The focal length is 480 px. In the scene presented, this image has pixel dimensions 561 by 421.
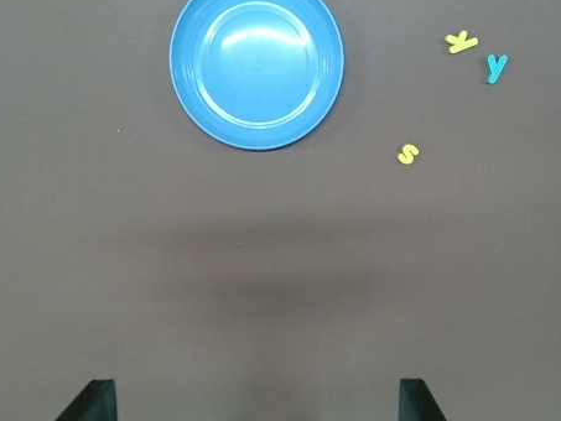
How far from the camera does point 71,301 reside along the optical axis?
0.64m

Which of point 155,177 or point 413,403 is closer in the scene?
point 413,403

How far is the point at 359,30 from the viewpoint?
21.76 inches

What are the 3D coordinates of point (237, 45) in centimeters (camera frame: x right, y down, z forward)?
(-5.0, -19.1, 55.4)

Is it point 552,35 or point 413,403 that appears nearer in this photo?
point 413,403

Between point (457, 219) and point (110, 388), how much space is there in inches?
20.98

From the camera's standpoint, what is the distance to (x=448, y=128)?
0.58m

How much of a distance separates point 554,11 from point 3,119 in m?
0.67

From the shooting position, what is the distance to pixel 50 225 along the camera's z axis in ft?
2.02

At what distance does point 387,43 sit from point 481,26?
0.11 m

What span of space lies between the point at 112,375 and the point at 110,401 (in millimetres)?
576

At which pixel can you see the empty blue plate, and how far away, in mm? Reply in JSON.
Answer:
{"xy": [255, 58], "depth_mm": 557}

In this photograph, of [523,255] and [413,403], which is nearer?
[413,403]

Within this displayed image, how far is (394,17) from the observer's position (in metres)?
0.55

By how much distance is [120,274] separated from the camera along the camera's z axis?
630 millimetres

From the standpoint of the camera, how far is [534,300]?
0.63m

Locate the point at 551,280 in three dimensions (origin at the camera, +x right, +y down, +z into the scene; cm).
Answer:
(35.6, 9.2, 62.0)

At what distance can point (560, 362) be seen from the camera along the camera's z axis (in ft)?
2.12
